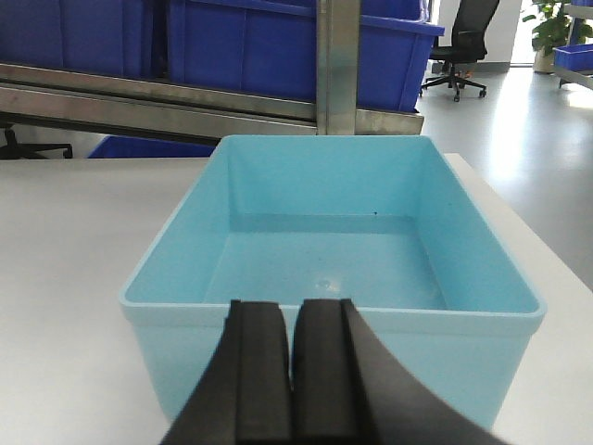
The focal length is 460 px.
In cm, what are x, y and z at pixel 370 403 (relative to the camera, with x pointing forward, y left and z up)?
(7.2, -1.1, -3.1)

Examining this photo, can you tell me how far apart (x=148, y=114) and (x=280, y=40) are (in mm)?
241

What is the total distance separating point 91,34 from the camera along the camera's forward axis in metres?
0.721

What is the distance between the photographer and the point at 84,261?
1.592 ft

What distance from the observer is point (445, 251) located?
422 millimetres

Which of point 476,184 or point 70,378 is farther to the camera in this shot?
point 476,184

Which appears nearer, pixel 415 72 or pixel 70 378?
pixel 70 378

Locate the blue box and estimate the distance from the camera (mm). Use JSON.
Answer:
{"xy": [333, 233], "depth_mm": 525}

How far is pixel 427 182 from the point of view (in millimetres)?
506

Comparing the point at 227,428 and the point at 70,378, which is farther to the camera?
the point at 70,378

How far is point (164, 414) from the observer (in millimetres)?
311

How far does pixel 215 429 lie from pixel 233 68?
29.03 inches

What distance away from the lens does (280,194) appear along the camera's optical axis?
21.87 inches

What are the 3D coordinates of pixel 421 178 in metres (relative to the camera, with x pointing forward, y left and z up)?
(0.531, -0.142, 0.032)

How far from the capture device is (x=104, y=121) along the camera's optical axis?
73.8cm

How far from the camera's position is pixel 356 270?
458 millimetres

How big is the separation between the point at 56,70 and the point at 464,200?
648mm

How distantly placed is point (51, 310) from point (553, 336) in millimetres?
431
